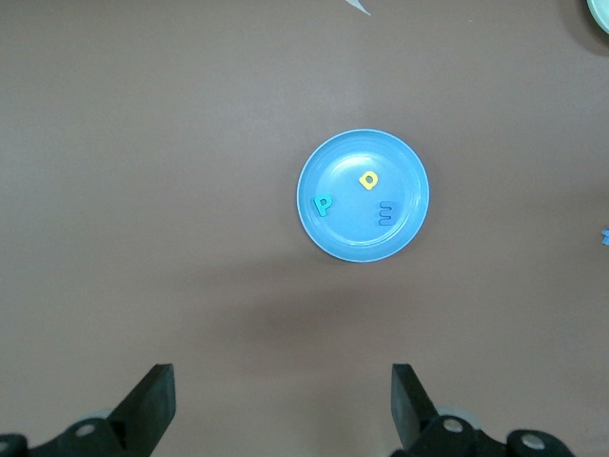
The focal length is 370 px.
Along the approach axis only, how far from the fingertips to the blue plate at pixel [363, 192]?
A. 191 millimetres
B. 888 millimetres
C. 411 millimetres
C
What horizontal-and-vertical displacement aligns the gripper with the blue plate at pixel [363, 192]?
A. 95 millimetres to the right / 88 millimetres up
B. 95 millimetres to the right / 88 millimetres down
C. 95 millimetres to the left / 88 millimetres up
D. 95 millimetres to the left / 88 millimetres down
A
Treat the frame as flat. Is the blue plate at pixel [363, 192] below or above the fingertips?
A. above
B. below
A
